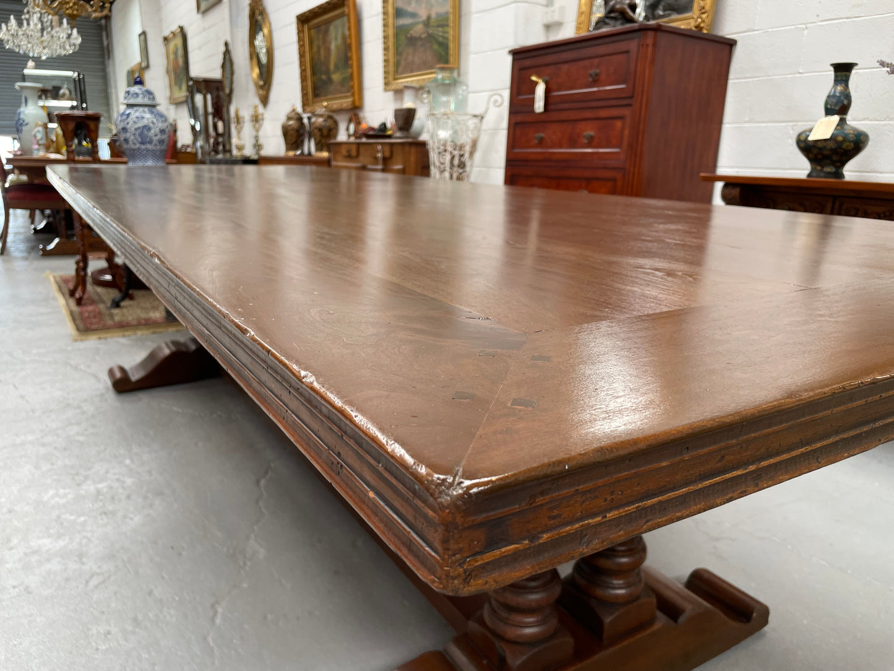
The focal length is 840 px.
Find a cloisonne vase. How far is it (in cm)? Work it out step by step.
Pixel: (841, 135)
Edge pixels: (826, 178), (849, 62)
Size in the image = √((849 - 826)² + (178 - 62)²) = 118 px
Real size ≈ 40.0 cm
Depth = focal length × real size / size in the image = 840 × 40.0 / 118 = 284.7 cm
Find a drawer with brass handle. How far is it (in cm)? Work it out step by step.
Pixel: (570, 135)
Edge pixels: (508, 140), (628, 132)
Size in the image = √((628 - 508)² + (140 - 132)²) = 120 px
Real size ≈ 51.5 cm
Depth = focal length × real size / size in the image = 840 × 51.5 / 120 = 360.5 cm
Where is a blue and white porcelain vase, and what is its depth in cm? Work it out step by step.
Pixel: (142, 127)
Edge pixels: (136, 78), (148, 164)
Size in the image = √((148 - 136)² + (164 - 78)²) = 87 px
Real size ≈ 41.2 cm
Depth = focal length × real size / size in the image = 840 × 41.2 / 87 = 397.8 cm
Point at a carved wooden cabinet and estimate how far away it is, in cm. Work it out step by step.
Pixel: (620, 112)
Edge pixels: (510, 130), (724, 95)
Size in the image = √((724 - 510)² + (130 - 95)²) = 217 px
Real size ≈ 88.6 cm
Depth = focal length × real size / size in the image = 840 × 88.6 / 217 = 343.0 cm
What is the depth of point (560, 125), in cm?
365.7
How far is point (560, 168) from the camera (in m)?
3.691
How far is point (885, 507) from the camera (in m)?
2.157
